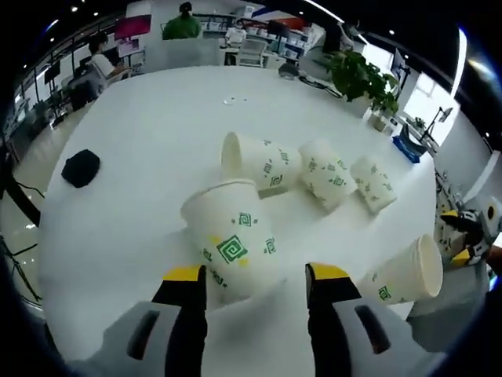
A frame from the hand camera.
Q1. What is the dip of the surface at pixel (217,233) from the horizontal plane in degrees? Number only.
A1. 33

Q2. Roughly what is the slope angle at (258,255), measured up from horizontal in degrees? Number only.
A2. 17

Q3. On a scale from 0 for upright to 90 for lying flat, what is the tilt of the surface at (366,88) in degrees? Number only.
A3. 28

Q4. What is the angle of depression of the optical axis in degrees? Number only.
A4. 50

